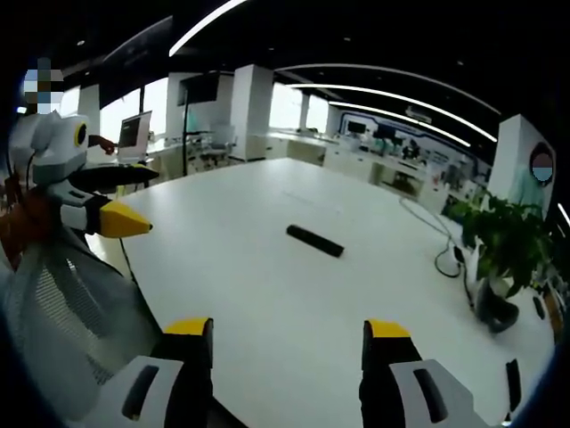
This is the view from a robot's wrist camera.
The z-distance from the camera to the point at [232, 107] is 11.5 ft.
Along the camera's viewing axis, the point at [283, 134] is 12.5 ft out.
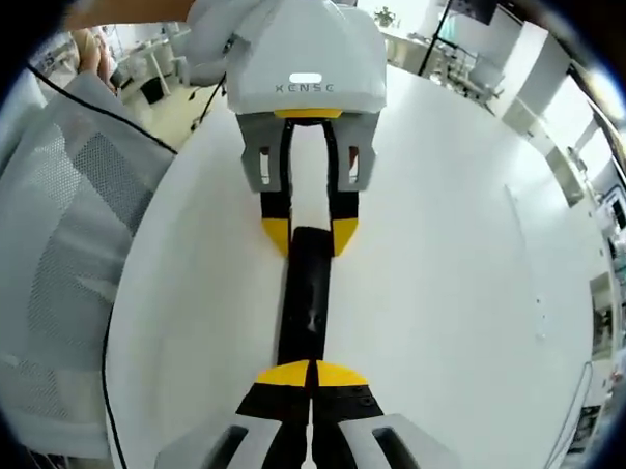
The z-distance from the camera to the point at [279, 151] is 0.5 ft.
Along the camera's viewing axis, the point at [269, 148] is 0.5 ft out.
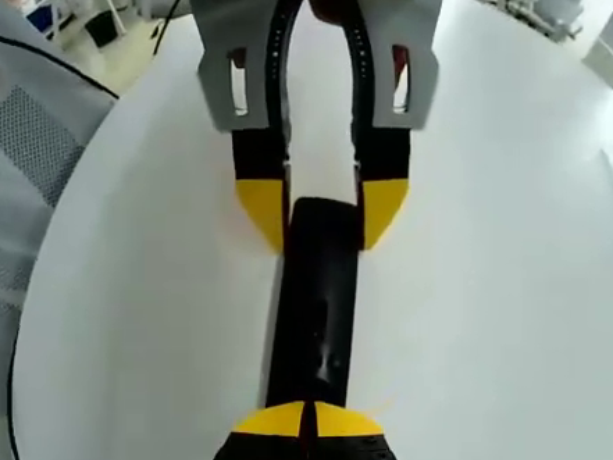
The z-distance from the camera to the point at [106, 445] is 0.4 ft.
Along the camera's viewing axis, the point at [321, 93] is 0.7 ft out.
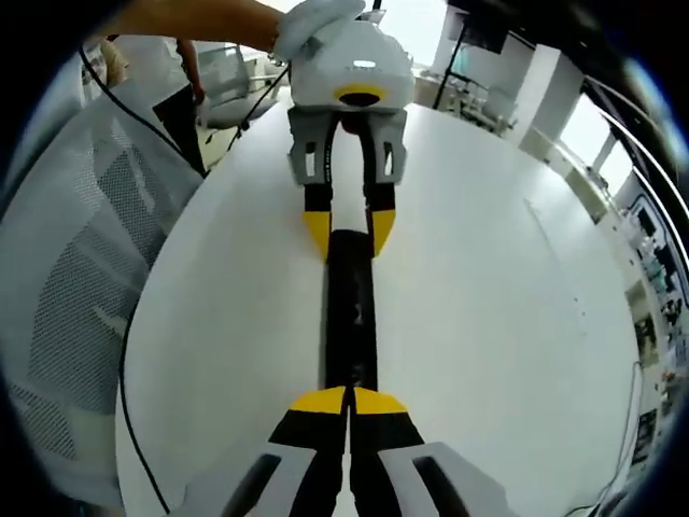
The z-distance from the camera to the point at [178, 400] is 0.4 ft.
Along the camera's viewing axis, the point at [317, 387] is 0.5 ft out.
